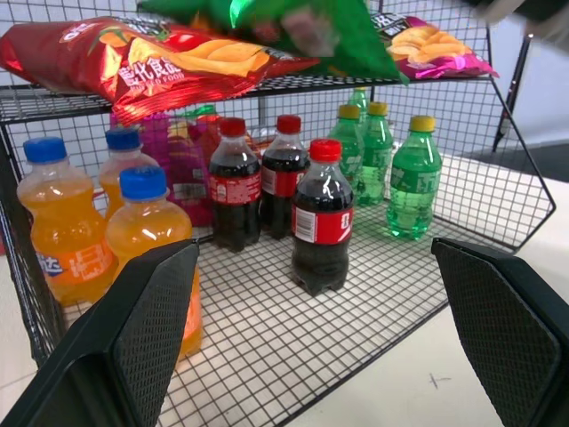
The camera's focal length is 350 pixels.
[INFO] the spot at pixel [63, 152] distance from lens: 11 inches
[INFO] the spot at pixel [28, 302] or the spot at pixel [361, 284] farther away: the spot at pixel [361, 284]
[INFO] far object the spot at pixel [114, 107] vs the spot at pixel [300, 85]: the spot at pixel [300, 85]
[INFO] deeper of the spot at pixel [369, 260] and the spot at pixel [10, 51]: the spot at pixel [369, 260]
[INFO] 3D dist the spot at pixel [369, 260] to the spot at pixel [114, 107]: 13 inches
[INFO] real distance the spot at pixel [361, 284] to the spot at pixel [10, 51]: 14 inches
